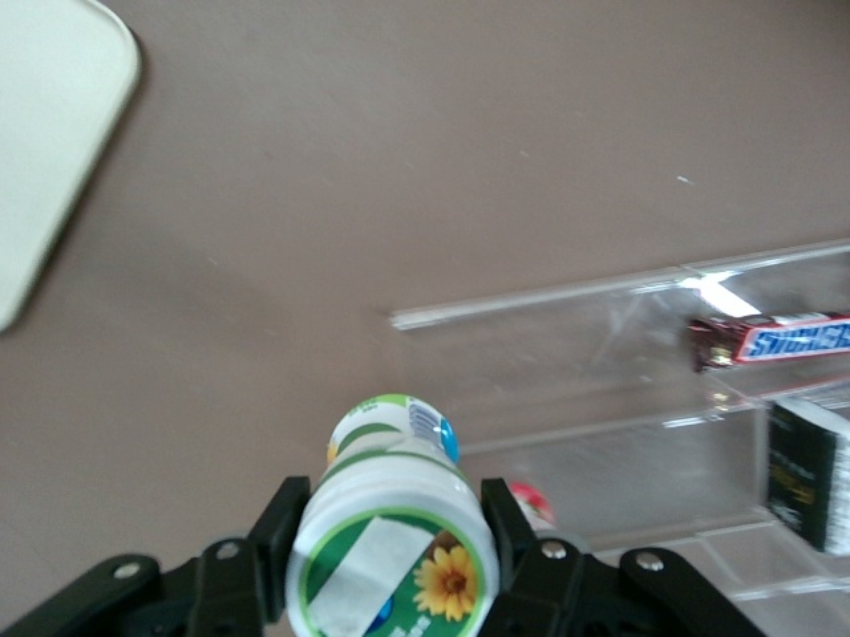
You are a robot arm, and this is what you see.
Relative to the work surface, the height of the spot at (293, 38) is 0.0 centimeters.
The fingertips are 25.3 centimeters off the work surface.
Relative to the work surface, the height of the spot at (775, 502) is 11.0 centimeters.
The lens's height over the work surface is 39.7 centimeters.
